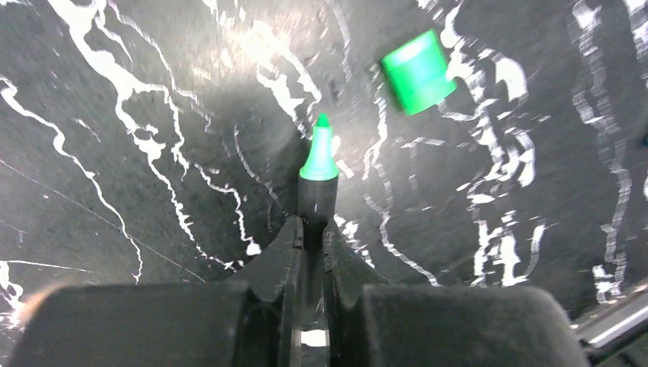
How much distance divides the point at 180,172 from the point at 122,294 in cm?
13.0

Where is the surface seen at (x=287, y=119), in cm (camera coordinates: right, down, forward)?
(-1.5, -3.2, 16.0)

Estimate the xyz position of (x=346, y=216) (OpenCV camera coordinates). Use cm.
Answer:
(1.6, 1.6, 18.1)

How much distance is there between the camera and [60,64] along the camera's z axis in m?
0.134

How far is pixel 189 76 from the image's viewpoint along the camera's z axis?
14.6cm

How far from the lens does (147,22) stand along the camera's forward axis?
5.39 inches

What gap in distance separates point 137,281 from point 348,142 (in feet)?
0.414

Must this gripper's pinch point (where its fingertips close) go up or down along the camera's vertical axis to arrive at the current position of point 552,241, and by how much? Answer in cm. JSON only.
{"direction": "down", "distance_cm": 2.0}

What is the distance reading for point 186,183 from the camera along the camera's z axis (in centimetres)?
15.7

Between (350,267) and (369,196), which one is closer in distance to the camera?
(350,267)

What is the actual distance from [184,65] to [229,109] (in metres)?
0.026

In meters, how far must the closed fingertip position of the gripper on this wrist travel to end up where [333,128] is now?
0.051

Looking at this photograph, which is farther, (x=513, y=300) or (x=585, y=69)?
(x=585, y=69)

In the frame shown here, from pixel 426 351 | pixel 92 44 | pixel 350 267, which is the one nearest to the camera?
pixel 426 351

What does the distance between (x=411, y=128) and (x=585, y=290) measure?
0.195 meters

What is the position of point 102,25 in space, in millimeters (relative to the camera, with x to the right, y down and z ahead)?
(-88, -66, 134)

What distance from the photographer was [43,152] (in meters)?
0.140

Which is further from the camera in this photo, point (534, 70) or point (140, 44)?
point (534, 70)

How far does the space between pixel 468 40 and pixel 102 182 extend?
193 millimetres

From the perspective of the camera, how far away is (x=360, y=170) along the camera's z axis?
0.176 m

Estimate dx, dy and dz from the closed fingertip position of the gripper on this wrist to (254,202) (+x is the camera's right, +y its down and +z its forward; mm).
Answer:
(-30, -9, 17)

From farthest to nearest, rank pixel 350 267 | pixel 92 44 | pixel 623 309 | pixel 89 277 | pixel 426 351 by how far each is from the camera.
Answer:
pixel 623 309 > pixel 89 277 > pixel 92 44 > pixel 350 267 > pixel 426 351

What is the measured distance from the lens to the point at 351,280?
8.1 cm

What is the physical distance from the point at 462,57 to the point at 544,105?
0.210ft

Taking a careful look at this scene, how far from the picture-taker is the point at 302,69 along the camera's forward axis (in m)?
0.156

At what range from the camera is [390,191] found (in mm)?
183

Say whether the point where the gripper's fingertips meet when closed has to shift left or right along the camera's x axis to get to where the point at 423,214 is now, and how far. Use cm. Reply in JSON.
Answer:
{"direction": "right", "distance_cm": 6.4}
